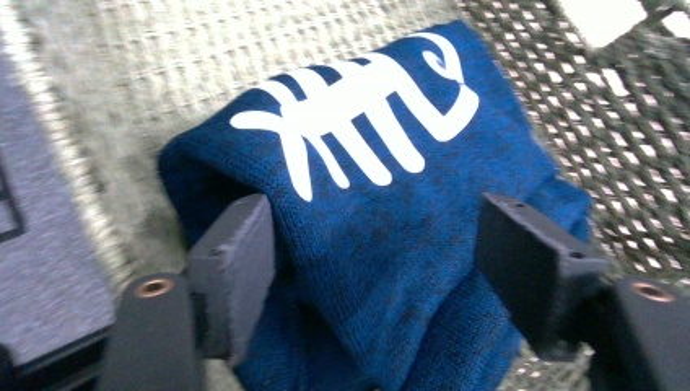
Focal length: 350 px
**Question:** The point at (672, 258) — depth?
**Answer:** 22.1 centimeters

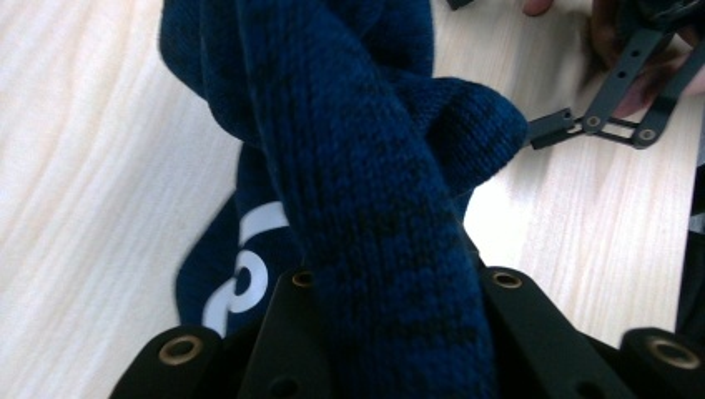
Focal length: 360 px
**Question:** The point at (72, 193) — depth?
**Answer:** 17.1 centimeters

